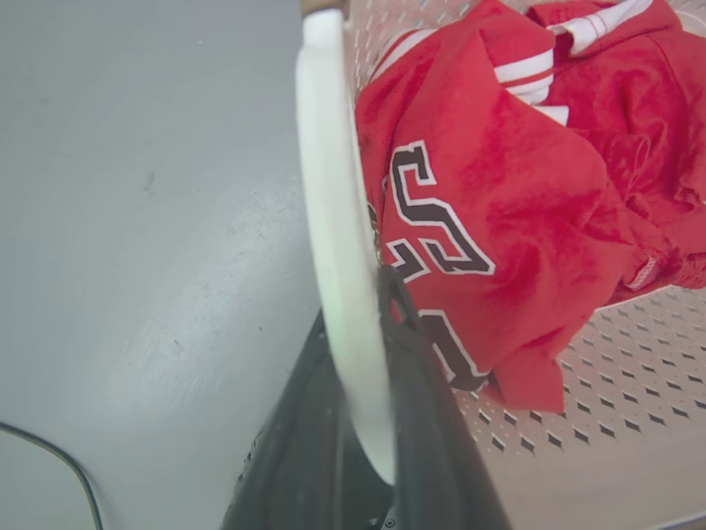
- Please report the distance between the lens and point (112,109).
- 407 millimetres
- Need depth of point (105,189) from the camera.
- 411 millimetres
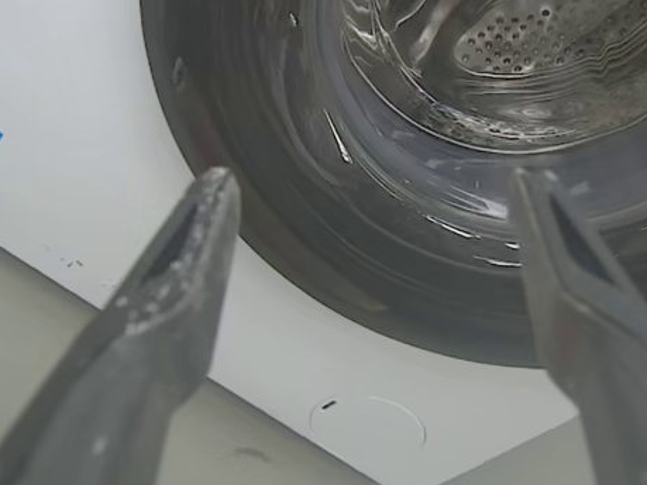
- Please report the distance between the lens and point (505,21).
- 464 millimetres
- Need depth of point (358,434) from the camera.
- 732 millimetres
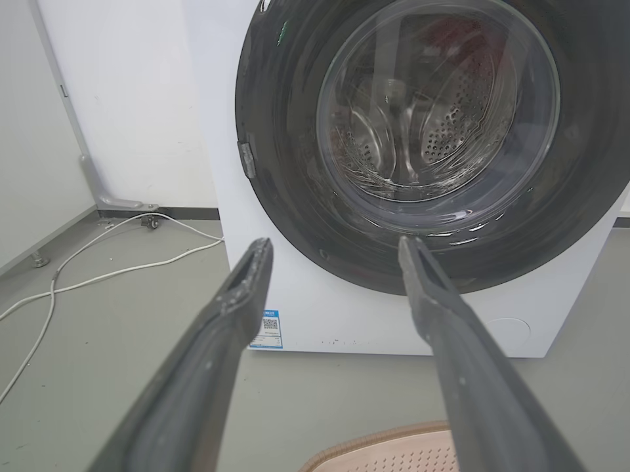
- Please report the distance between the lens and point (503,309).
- 567 millimetres
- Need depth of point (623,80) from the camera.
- 307 millimetres
